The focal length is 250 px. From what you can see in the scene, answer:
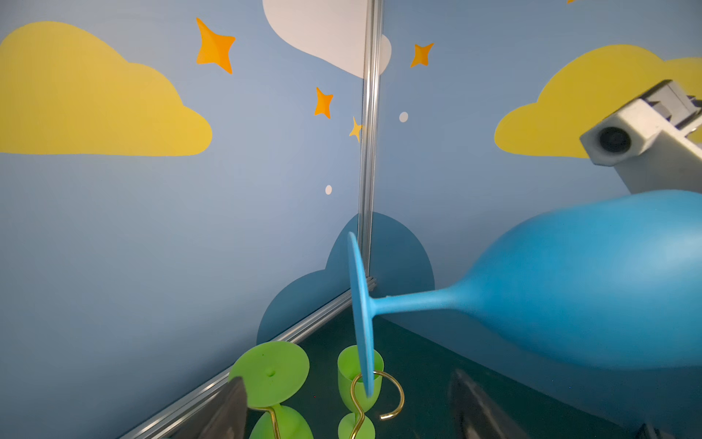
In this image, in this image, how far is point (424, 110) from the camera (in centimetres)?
64.4

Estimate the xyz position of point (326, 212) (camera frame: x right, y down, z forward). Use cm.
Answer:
(-5.3, -8.1, 69.1)

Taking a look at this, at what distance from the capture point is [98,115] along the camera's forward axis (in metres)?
0.309

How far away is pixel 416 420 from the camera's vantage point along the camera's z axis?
1.713 ft

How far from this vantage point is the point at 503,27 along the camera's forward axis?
514 mm

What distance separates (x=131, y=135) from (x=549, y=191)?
2.488ft

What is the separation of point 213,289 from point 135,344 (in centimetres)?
13.5

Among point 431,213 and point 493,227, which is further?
point 431,213

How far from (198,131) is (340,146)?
0.361 m

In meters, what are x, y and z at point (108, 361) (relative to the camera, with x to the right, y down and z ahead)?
(-0.364, 0.165, 0.377)

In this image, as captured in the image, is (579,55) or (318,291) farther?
(318,291)

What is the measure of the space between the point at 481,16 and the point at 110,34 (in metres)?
0.657

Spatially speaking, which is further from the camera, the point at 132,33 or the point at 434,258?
the point at 434,258

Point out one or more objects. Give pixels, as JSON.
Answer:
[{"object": "blue wine glass", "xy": [569, 284]}]

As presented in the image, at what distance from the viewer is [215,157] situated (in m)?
0.428

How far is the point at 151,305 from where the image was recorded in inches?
15.97

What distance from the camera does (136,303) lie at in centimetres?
38.8

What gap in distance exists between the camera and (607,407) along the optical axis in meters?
0.551
